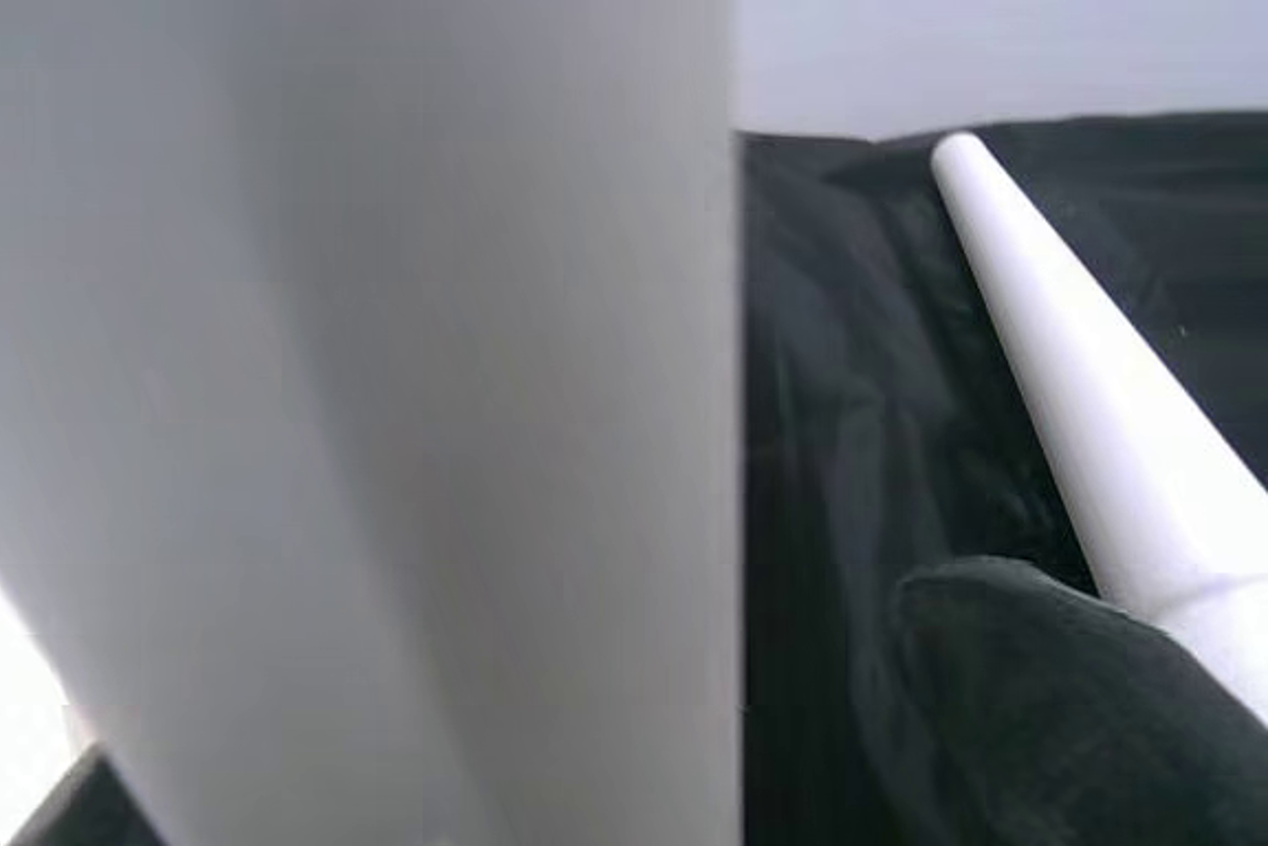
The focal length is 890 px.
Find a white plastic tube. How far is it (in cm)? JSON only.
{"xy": [1167, 507], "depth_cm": 18.2}
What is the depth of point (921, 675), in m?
0.091
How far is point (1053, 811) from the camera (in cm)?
6.8
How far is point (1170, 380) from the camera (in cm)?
22.3
